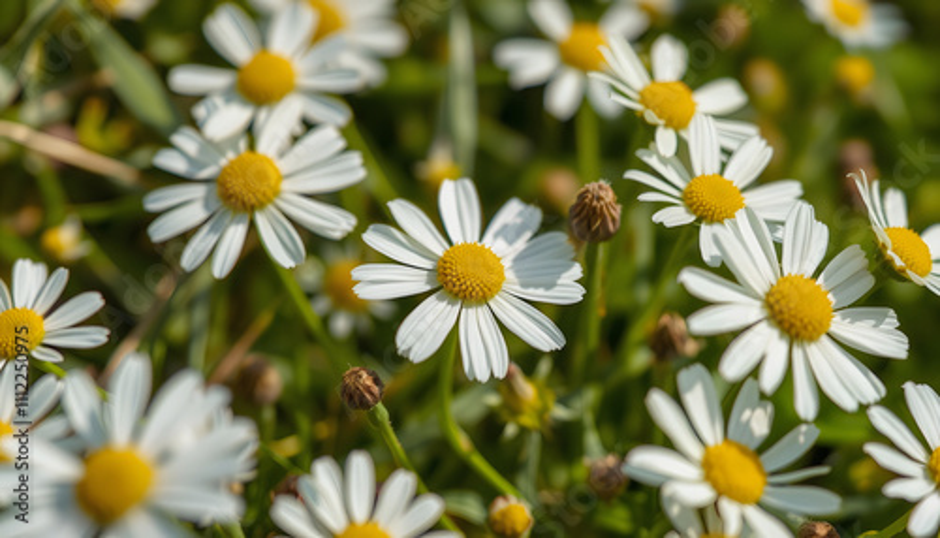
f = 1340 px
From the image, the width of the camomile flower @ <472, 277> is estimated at 0.025 metres.
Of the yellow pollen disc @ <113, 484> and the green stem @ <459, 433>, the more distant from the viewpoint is the green stem.
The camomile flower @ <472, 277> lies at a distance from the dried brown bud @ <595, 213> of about 0.017 metres.
